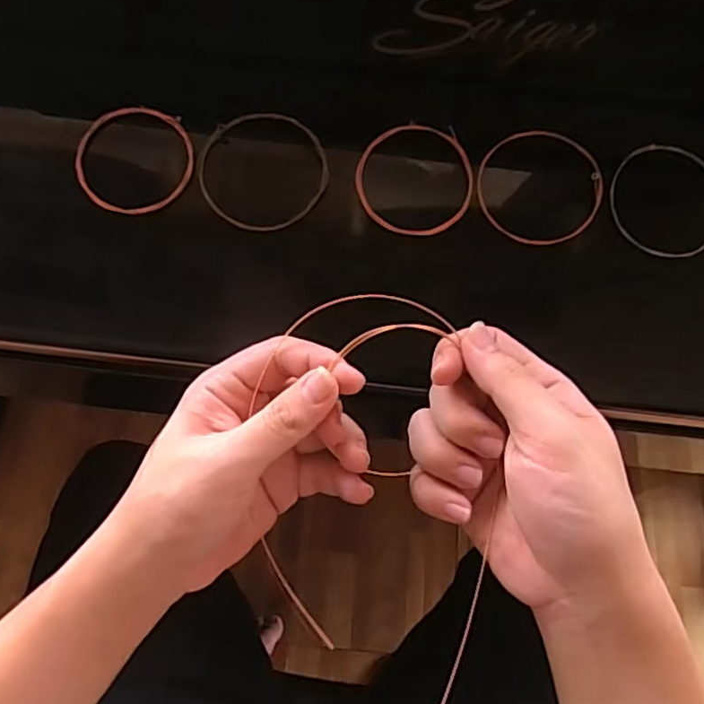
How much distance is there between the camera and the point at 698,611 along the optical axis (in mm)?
1020

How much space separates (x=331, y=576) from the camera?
100.8 cm

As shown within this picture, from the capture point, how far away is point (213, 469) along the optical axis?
0.239m

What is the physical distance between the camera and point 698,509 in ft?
3.535

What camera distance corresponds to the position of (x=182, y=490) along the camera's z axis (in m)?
0.239

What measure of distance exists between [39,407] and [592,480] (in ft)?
3.624

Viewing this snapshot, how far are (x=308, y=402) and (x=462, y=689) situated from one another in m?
0.327

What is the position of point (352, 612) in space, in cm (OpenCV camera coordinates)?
(0.0, 41.9, 99.0)

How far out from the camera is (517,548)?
257mm

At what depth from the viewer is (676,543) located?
3.474 feet

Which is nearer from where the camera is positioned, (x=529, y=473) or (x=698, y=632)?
(x=529, y=473)

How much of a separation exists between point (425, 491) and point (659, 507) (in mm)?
981

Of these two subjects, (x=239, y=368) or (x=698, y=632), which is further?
(x=698, y=632)

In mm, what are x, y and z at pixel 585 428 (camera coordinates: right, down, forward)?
(90, 29, 241)

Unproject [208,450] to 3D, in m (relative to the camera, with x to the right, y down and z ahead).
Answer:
(-0.057, 0.039, 0.243)

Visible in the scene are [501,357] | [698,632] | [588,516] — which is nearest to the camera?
[588,516]

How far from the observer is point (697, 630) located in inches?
40.16

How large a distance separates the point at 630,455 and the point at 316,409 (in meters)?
1.036

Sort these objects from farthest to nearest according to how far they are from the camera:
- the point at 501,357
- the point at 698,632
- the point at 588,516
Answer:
the point at 698,632, the point at 501,357, the point at 588,516

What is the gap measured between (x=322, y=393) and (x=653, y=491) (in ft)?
3.416

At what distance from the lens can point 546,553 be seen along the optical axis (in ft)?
0.781

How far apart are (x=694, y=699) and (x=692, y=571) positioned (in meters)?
0.937
